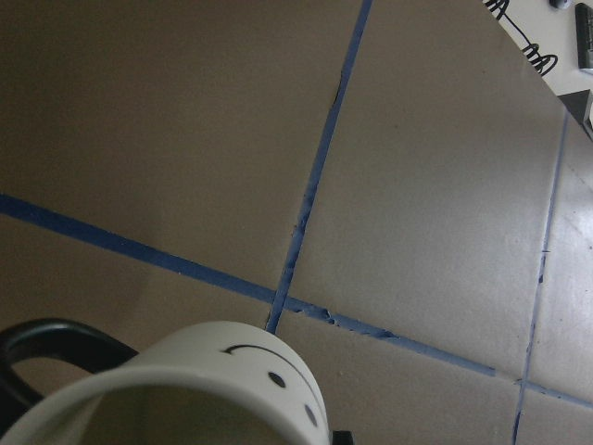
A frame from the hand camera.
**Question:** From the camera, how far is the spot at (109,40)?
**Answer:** The spot at (109,40) sits about 27.0 cm away.

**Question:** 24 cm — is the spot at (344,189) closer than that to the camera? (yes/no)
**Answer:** No

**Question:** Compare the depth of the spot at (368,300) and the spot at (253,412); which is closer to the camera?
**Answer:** The spot at (253,412), by the look of it.

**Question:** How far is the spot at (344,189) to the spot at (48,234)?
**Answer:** I'd say 21.9 cm.

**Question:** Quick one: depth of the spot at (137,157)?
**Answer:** About 27.8 cm.

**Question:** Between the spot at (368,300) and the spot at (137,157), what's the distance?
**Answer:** Close to 22.5 cm.

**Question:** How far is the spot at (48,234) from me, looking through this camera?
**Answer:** Around 24.9 cm.

